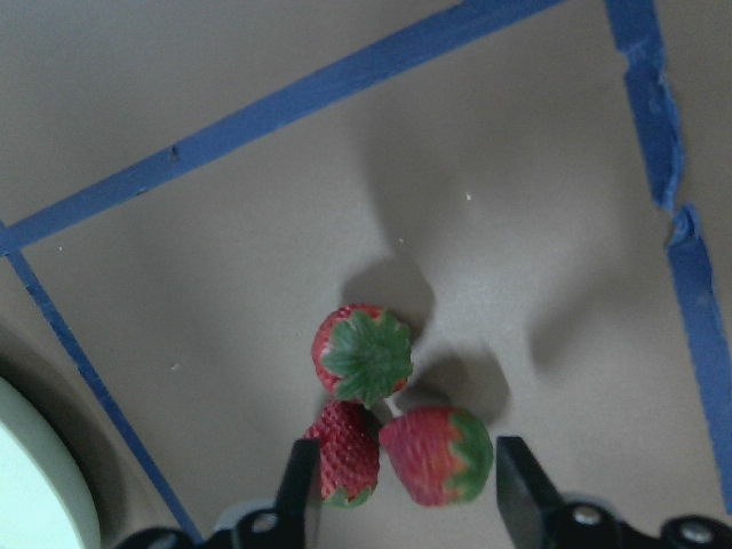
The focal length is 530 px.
Do you think the spot at (5, 206) or the spot at (378, 199) is closer to the camera?
Answer:
The spot at (378, 199)
Between the spot at (638, 263) and the spot at (510, 426), which is nearer the lens?
Answer:
The spot at (638, 263)
Check: the spot at (199, 347) nearer than 4 inches to camera?
Answer:
No
Find the real distance, not the image one, between the spot at (5, 206) and the spot at (199, 347). In inches, please.
Answer:
About 3.8 inches
distance from camera to the spot at (127, 275) (inches)?
Answer:
About 8.1 inches
Not the pixel distance, the real one: how far is the spot at (590, 454) from the spot at (510, 426) (inches)?
Answer:
About 1.1 inches
Give an estimate of the distance between the spot at (638, 263) and the spot at (127, 275). In inches, please.
Answer:
About 7.0 inches
I'd like the distance from the camera to the spot at (590, 454). In inches, please.
Answer:
About 6.9 inches
